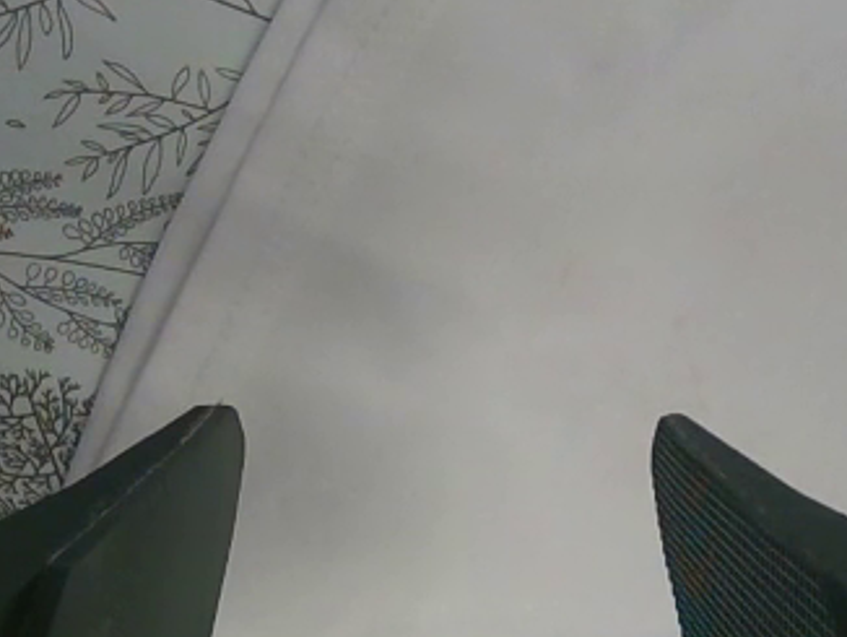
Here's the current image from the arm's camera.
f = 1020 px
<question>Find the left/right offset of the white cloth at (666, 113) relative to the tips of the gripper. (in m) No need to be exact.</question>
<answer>Estimate: 0.05 meters right.</answer>
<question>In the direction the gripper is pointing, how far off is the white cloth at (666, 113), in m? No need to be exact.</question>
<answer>About 0.08 meters along the axis.</answer>
